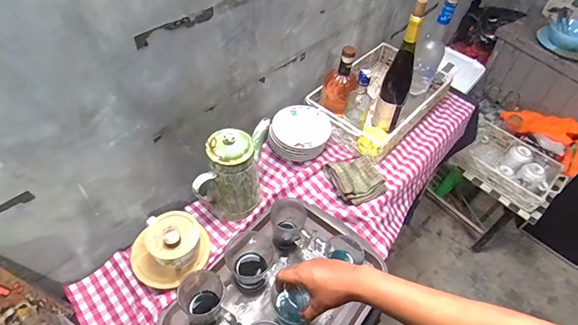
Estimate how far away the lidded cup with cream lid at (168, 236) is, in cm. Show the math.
Edges: (176, 210), (176, 269)
Physical size ≈ 11.7 cm
Size in the image = 269 - 210 = 59 px
Focal length ≈ 350 px
Depth = focal length * physical size / size in the image = 350 * 11.7 / 59 = 69.4 cm
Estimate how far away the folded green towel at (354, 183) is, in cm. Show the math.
Edges: (335, 189), (379, 170)
Physical size ≈ 11.9 cm
Size in the image = sqrt((379 - 335)^2 + (189 - 170)^2) = 48 px
Depth = focal length * physical size / size in the image = 350 * 11.9 / 48 = 86.8 cm
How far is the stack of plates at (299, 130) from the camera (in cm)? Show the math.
Edges: (268, 133), (331, 133)
Physical size ≈ 16.5 cm
Size in the image = 331 - 268 = 63 px
Depth = focal length * physical size / size in the image = 350 * 16.5 / 63 = 91.7 cm
